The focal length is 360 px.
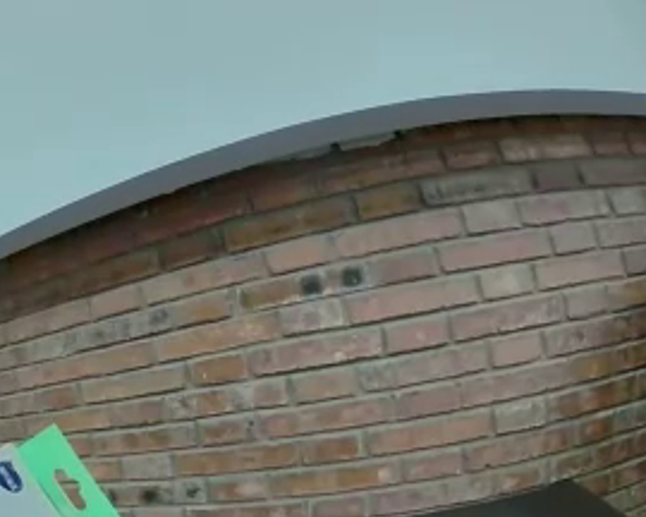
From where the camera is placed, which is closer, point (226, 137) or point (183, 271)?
point (226, 137)

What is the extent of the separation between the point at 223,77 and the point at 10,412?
0.82 m

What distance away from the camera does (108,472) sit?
21.73 inches

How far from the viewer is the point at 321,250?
684 mm

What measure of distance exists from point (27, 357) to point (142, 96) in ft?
1.93

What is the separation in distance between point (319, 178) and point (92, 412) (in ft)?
2.10

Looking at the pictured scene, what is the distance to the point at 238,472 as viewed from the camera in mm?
587

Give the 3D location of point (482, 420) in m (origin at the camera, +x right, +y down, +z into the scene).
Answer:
(0.306, 0.264, 0.658)

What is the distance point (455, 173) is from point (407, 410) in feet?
1.40

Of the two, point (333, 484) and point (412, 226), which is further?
point (412, 226)

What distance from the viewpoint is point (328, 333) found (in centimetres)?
65.7

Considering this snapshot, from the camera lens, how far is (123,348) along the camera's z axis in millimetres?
610

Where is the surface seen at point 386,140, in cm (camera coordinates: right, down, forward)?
(12.1, -21.4, 73.3)

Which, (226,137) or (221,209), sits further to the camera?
(221,209)

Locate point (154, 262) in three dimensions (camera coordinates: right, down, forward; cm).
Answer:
(-30.9, -0.5, 64.9)

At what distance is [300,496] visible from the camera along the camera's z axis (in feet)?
1.94

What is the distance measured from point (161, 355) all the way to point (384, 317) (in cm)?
41.0

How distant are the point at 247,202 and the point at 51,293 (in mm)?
448

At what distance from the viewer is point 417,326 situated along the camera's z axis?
0.68 m

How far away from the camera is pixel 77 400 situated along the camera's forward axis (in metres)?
0.58

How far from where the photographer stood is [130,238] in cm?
65.2
